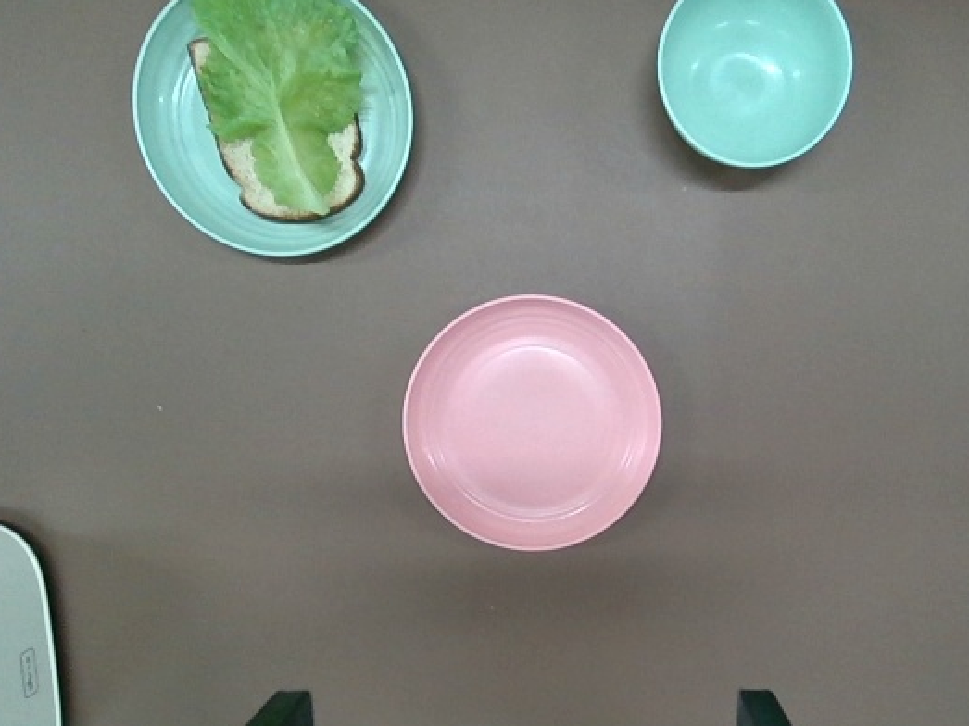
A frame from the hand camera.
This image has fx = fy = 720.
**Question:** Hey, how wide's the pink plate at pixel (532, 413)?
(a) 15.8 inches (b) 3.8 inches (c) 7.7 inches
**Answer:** c

